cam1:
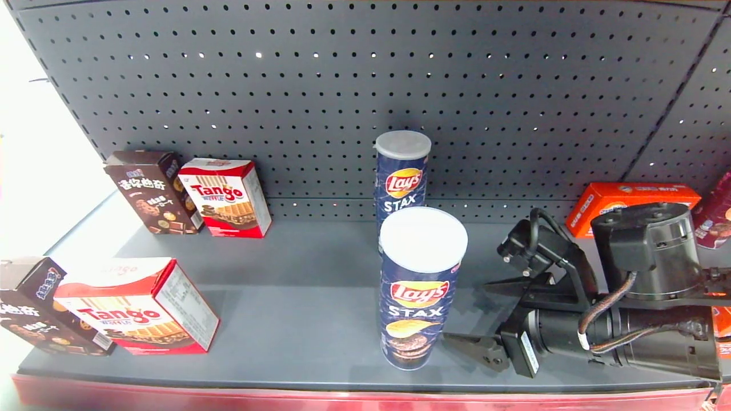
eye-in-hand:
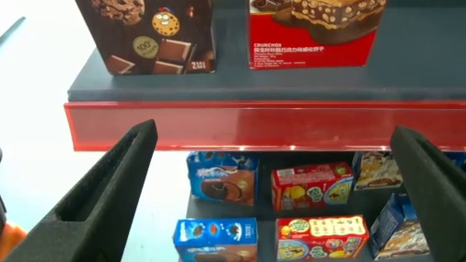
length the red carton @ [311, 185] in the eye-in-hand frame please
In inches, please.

Tip to tip, the red carton @ [311, 185] in the eye-in-hand frame measures about 6.0 inches.

